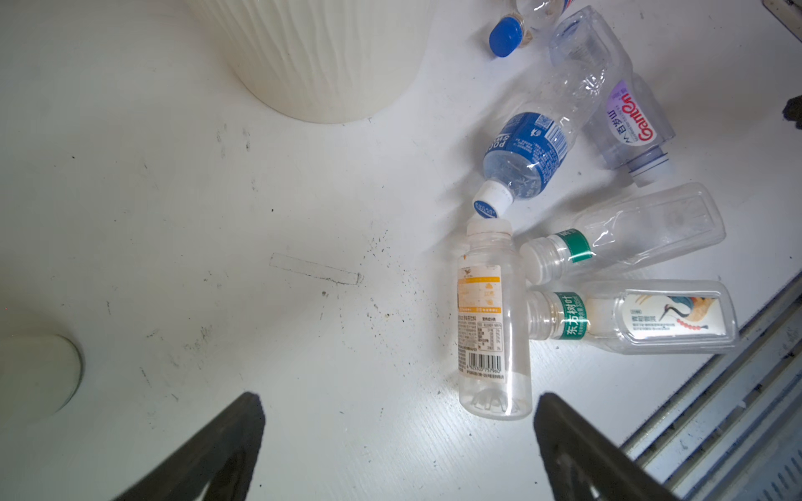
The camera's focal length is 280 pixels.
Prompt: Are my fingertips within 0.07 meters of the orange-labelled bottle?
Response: no

